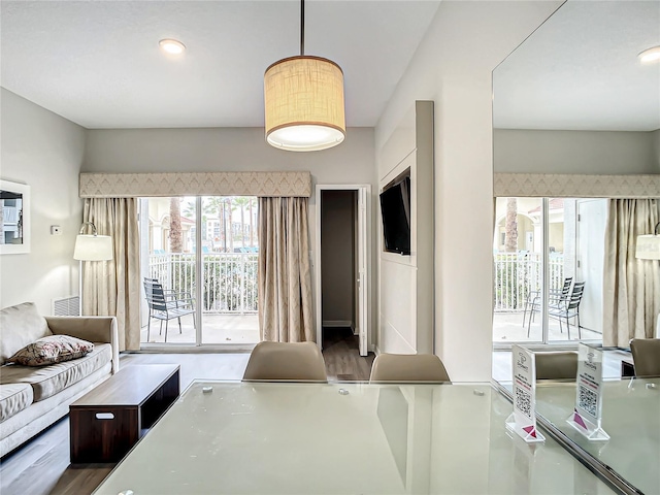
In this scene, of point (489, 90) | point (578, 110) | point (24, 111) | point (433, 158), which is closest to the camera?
point (578, 110)

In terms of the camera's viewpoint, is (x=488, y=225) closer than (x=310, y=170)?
Yes

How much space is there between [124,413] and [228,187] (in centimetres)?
294

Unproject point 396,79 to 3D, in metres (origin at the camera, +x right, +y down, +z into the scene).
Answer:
(0.63, -1.59, 3.40)

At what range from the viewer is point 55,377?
2656 millimetres

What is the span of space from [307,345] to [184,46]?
2.47m

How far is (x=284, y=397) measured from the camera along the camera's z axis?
1.53 metres

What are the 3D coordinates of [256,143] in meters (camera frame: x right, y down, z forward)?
(-0.97, -1.36, 4.70)

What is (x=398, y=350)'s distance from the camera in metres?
3.25

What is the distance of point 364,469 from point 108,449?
203cm

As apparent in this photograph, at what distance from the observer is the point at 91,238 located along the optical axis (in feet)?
13.7

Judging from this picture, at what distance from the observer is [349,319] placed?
20.4 ft

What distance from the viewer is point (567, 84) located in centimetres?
123

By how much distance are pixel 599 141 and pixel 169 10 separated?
8.46 ft

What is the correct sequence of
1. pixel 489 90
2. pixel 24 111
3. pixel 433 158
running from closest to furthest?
1. pixel 489 90
2. pixel 433 158
3. pixel 24 111

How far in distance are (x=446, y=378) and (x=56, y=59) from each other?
12.4ft

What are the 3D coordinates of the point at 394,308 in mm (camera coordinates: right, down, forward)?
(626, 596, 3471)

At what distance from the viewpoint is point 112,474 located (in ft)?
3.30

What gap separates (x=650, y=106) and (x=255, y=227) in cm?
439

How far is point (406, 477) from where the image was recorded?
1.00m

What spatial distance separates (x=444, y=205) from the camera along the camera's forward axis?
2324 mm

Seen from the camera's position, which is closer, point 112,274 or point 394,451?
point 394,451

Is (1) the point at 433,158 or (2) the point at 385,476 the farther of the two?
(1) the point at 433,158
